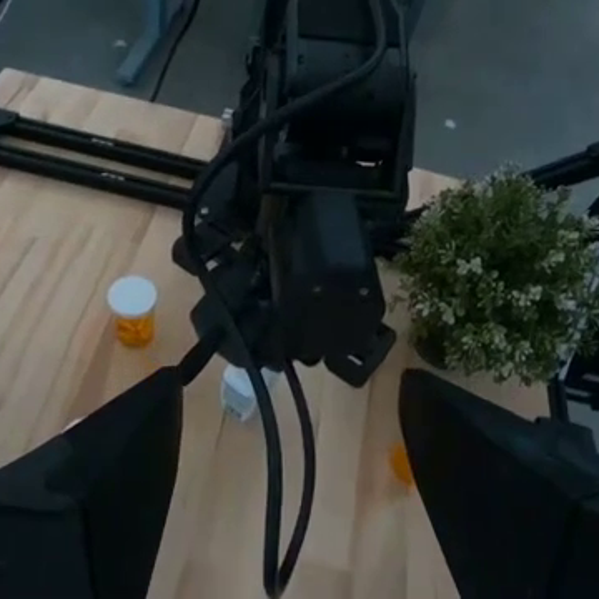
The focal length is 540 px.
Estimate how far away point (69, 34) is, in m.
2.32
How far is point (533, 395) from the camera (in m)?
0.58
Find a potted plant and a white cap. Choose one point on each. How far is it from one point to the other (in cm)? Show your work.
Potted plant: pixel (504, 267), depth ≈ 44.1 cm
White cap: pixel (132, 293), depth ≈ 50.0 cm
Gap in the image plane ≈ 32.0 cm
Depth gap = 50.0 - 44.1 = 5.9 cm
Distance = √(gap in the image plane² + depth gap²) = √(32.0² + 5.9²) = 32.5 cm
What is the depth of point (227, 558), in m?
0.45
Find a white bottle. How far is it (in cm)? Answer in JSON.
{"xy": [238, 396], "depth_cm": 48.1}
